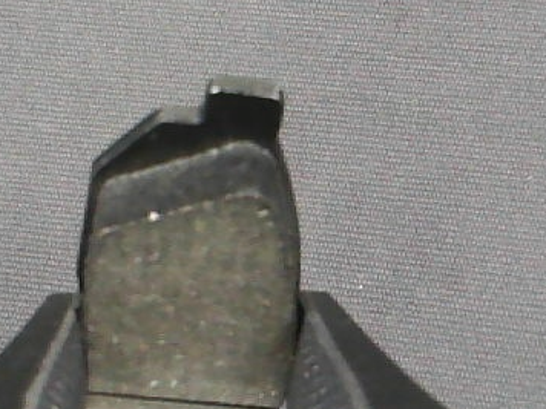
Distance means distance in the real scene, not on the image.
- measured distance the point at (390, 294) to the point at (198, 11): 0.138 m
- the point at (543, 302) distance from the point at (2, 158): 0.217 m
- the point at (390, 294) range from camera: 0.300 m
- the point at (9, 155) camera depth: 0.301 m
